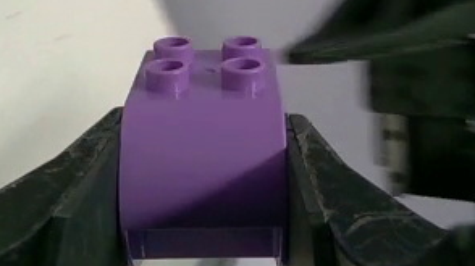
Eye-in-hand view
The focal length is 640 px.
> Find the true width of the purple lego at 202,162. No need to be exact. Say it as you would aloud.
three centimetres
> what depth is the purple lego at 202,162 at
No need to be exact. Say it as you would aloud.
twelve centimetres
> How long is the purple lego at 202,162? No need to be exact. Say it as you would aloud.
five centimetres
